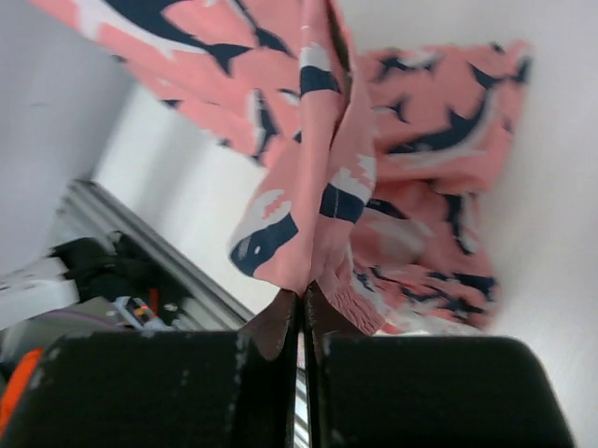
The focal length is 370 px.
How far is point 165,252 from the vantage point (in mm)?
607

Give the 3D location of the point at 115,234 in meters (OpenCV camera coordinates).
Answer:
(-0.324, 0.020, 0.648)

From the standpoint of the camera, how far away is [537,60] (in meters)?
0.39

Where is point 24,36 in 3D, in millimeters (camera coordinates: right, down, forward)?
(-443, -305, 594)

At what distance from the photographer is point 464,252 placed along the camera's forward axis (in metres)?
0.40

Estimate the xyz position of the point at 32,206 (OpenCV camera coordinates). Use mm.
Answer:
(-539, -34, 739)

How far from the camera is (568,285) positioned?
0.36 m

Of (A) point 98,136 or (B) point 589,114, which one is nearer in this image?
(B) point 589,114

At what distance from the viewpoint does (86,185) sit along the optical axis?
0.72 meters

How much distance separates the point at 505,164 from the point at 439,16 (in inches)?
8.08

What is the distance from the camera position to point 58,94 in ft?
2.21

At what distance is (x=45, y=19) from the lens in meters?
0.60

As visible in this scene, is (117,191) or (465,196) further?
(117,191)

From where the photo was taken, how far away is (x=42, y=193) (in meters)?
0.74

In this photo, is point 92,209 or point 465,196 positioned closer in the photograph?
point 465,196

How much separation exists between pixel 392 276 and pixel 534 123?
0.23 m

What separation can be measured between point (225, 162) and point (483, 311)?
412 millimetres

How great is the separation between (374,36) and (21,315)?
23.07 inches

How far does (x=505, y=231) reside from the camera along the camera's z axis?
0.39 m

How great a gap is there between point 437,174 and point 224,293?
0.34m

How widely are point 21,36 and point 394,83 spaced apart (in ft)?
1.97
